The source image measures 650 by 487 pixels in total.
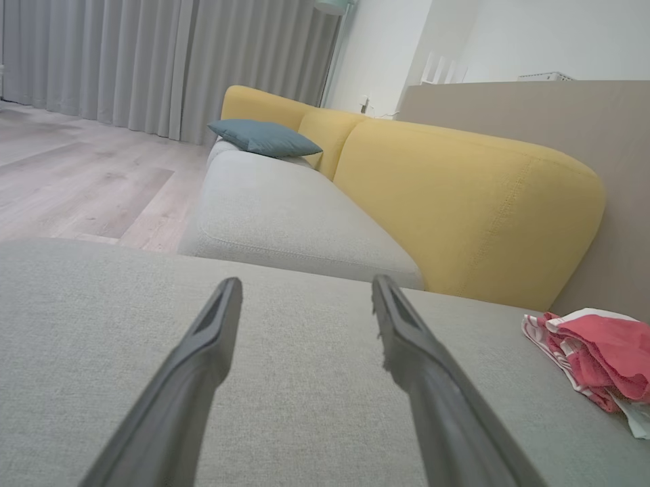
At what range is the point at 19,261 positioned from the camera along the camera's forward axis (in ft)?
1.13

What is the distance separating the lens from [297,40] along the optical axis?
11.297 ft

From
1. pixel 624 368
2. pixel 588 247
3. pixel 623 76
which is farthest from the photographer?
pixel 623 76

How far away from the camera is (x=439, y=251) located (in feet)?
2.74

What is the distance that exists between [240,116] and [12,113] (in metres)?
1.89

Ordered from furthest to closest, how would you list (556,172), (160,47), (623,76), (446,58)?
(160,47) > (446,58) > (623,76) > (556,172)

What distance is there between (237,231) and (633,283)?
84.6cm

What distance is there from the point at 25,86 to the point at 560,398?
436.5cm

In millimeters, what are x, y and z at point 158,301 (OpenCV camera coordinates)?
(-176, 61, 337)

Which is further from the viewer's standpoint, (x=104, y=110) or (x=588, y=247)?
(x=104, y=110)

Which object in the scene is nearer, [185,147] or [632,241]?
[632,241]

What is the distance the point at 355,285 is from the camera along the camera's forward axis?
51.7cm

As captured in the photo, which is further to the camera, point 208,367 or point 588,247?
point 588,247

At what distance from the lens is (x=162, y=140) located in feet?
10.49

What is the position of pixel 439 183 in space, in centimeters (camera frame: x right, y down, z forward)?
(29.9, -15.8, 89.9)

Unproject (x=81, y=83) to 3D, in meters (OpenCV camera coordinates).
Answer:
(-2.333, -1.546, 3.028)

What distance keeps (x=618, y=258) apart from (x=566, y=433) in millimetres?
615

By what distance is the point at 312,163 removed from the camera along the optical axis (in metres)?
2.03

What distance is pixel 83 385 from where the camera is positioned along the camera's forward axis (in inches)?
8.79

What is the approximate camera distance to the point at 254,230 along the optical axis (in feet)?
2.24

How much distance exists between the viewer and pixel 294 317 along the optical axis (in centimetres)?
37.6

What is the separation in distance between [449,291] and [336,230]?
0.30m

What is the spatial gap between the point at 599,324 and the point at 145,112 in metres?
3.87
